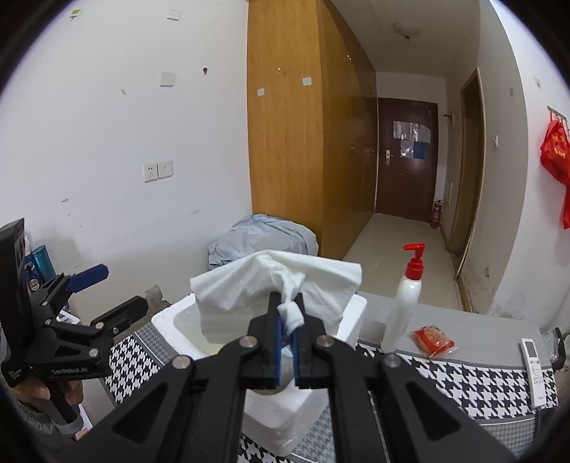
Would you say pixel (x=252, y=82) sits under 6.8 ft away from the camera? yes
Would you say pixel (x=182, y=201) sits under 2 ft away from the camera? no
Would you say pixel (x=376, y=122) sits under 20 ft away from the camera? yes
